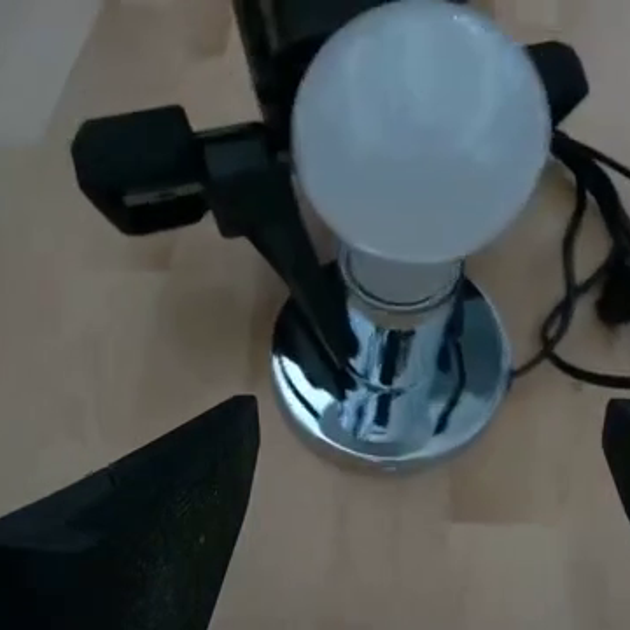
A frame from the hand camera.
Tell me how to nudge the arm so it's aiming right at the lightbulb at pixel x=419, y=119. Round it.
Answer: I'd say 0 cm to the left and 5 cm up.
How far ahead along the tool axis is the lightbulb at pixel x=419, y=119 from the TCP? Round it.
Answer: Approx. 3 cm.
